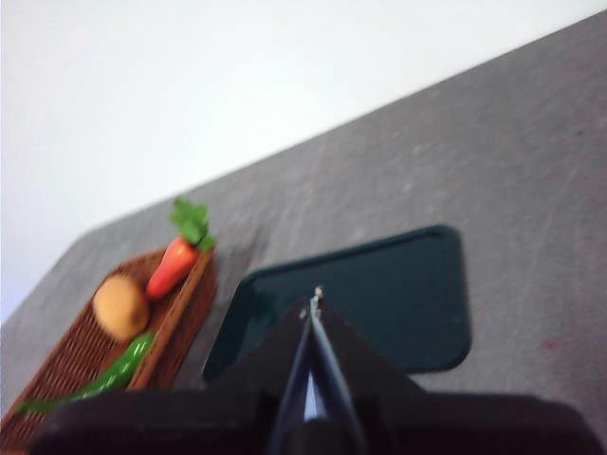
(1) What tool-frame translation puts the tip on the pepper at <109, 378>? Round it. Reply in plain English.
Solution: Measured from the fingertips in the gripper frame, the pepper at <109, 378> lies 0.22 m left, 0.25 m down and 0.27 m forward.
(2) I need to know whether the dark tray at <398, 303> is less than 0.4 m from the hand's fingertips. Answer yes or no.
Solution: Yes.
